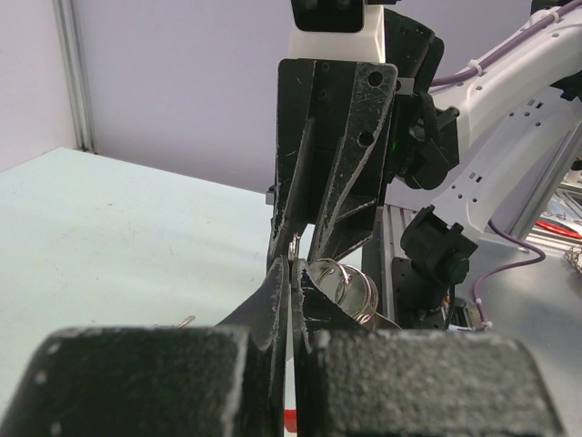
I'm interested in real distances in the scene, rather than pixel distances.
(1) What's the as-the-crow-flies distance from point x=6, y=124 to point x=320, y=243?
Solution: around 76.2 centimetres
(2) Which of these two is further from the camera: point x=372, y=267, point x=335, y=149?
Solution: point x=372, y=267
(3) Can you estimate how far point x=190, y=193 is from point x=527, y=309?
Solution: around 64.3 centimetres
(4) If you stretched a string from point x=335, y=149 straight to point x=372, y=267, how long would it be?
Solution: around 44.4 centimetres
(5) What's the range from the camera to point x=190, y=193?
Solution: around 72.2 centimetres
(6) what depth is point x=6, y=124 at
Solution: around 66.1 centimetres
